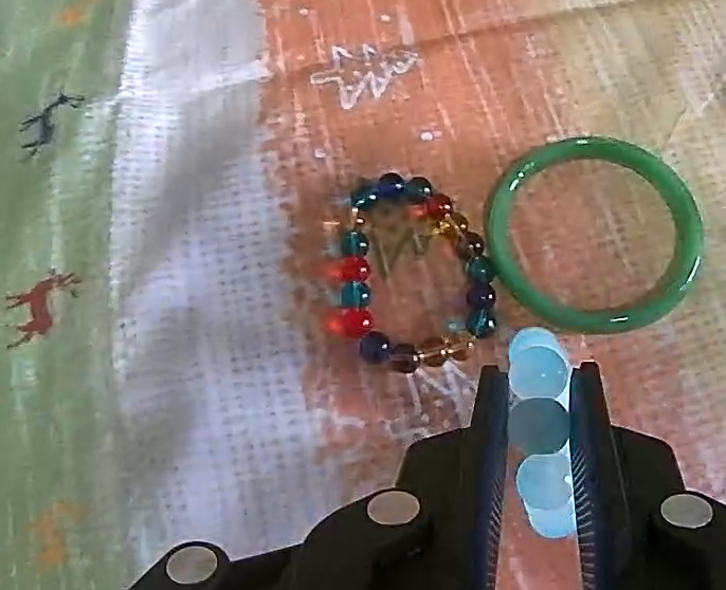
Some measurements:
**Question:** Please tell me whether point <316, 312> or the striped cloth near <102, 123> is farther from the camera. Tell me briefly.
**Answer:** The striped cloth near <102, 123>, by depth.

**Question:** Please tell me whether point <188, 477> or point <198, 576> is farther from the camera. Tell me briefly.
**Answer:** Point <188, 477>, by depth.

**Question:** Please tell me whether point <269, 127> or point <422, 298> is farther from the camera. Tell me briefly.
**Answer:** Point <269, 127>, by depth.

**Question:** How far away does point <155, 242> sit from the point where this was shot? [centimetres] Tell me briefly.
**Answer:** Looks like 22.6cm.

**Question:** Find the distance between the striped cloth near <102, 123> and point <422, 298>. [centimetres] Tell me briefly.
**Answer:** Around 15.6cm.

